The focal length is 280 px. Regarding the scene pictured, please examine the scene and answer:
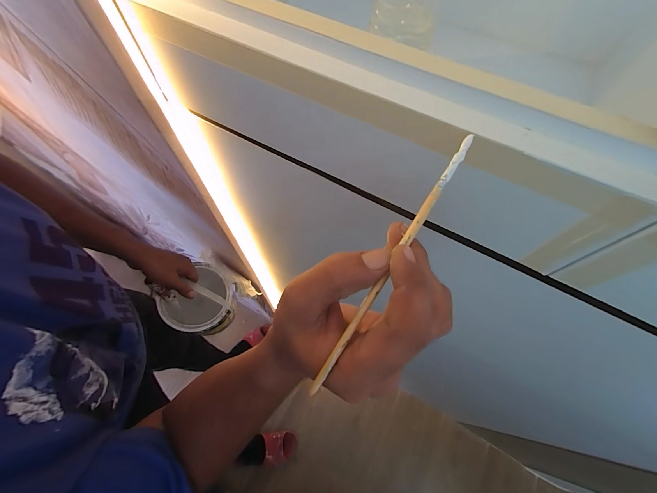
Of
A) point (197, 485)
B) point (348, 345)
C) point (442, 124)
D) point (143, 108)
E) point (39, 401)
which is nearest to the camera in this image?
point (348, 345)

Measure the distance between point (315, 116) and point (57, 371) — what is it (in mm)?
302

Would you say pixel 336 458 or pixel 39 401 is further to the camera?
pixel 336 458

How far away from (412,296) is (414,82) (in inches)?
5.87

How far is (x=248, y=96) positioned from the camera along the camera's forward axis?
0.263 m

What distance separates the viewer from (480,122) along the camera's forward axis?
19.2cm

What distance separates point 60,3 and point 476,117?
35.0cm

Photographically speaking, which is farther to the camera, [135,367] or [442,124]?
[135,367]

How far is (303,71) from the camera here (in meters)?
0.208

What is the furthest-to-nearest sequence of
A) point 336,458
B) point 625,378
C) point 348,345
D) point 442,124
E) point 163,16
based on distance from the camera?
point 336,458 > point 625,378 > point 163,16 > point 442,124 > point 348,345

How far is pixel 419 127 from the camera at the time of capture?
0.198 m

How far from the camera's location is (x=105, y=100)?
0.348m

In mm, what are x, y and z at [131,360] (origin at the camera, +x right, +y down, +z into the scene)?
(-247, 143, 357)

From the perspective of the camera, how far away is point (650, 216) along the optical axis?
16.5 centimetres

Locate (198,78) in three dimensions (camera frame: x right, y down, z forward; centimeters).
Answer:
(-12.7, -16.4, 27.8)

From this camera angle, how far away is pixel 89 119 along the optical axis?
1.420ft

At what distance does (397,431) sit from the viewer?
3.918 feet

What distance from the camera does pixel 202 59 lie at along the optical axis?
253mm

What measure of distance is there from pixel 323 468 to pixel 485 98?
1.499 metres

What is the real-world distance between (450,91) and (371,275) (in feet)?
0.442

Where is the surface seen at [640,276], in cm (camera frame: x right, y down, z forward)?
(25.3, 2.4, 23.1)

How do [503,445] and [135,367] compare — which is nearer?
[135,367]

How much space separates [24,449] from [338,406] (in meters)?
1.263
